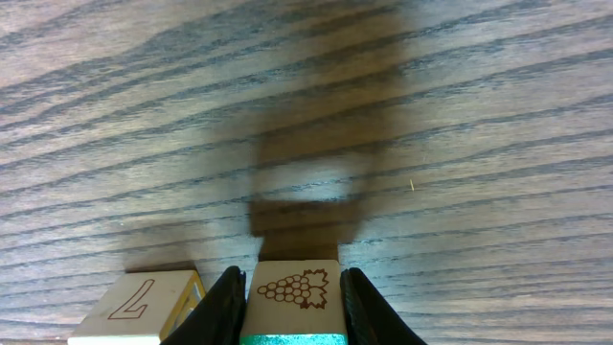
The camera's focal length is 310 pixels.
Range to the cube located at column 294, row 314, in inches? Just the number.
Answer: 3.2
